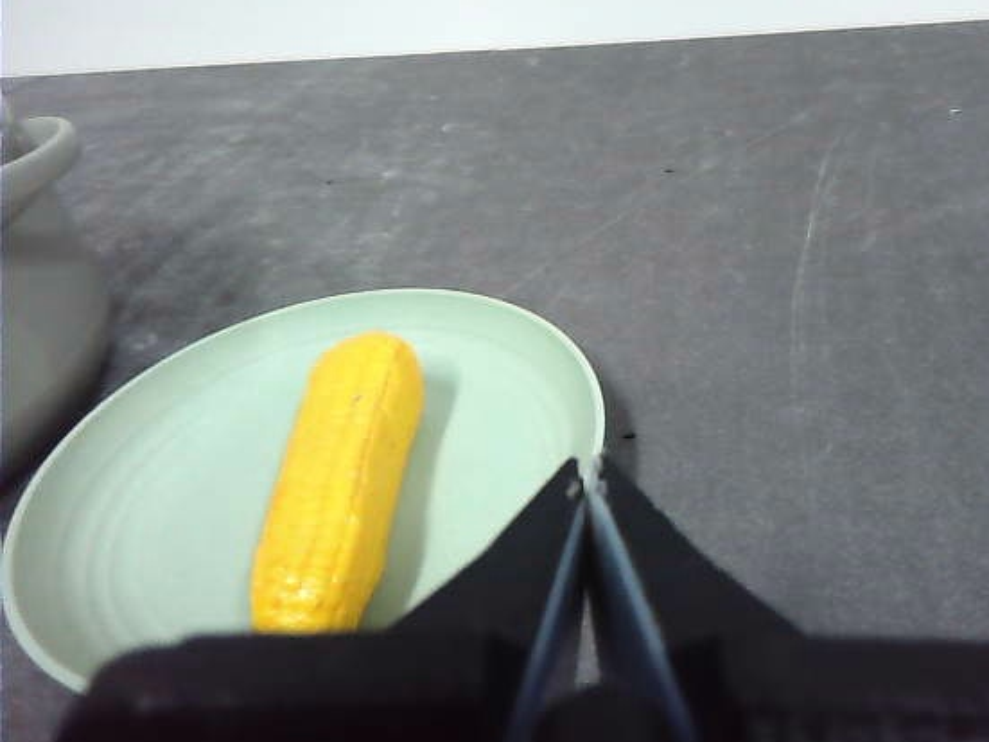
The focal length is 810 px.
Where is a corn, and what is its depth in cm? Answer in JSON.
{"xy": [320, 556], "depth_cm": 23.3}
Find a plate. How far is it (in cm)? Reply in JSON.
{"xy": [133, 534], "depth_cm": 28.9}
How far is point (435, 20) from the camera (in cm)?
77.0
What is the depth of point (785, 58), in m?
0.682
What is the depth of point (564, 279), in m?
0.416
